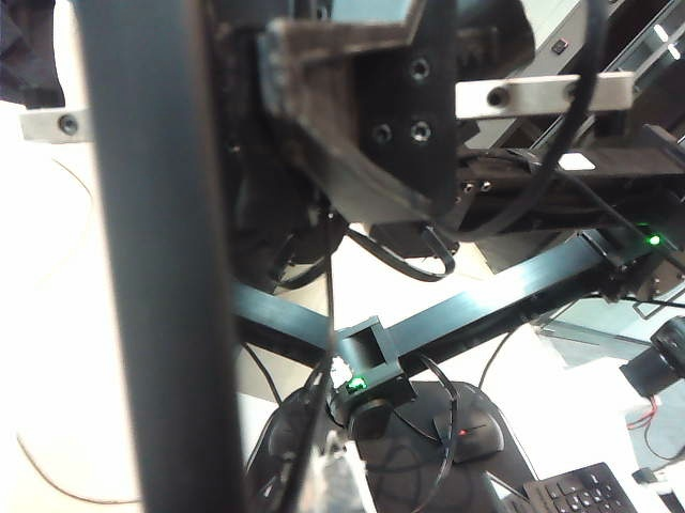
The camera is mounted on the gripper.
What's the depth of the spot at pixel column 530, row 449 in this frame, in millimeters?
670 mm
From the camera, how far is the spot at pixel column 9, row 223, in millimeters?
490 mm
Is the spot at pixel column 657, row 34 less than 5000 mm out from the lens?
yep
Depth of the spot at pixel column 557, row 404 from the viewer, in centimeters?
75.0 cm
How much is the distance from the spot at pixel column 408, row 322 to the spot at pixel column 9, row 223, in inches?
16.1 in
